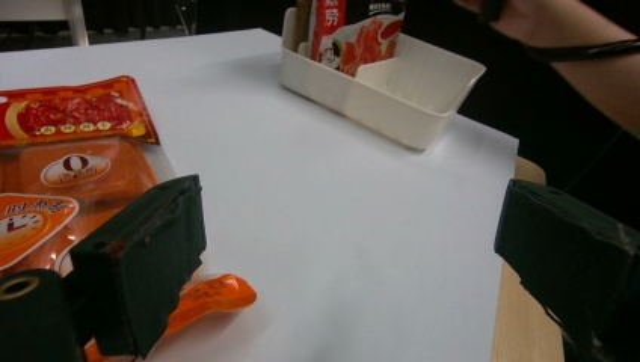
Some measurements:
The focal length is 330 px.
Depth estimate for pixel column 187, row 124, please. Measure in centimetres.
30.4cm.
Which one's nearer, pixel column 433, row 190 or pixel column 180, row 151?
Pixel column 180, row 151.
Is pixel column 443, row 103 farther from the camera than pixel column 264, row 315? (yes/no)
Yes.
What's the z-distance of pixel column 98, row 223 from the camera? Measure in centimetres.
16.5cm.
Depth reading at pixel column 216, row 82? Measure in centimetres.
39.5cm.
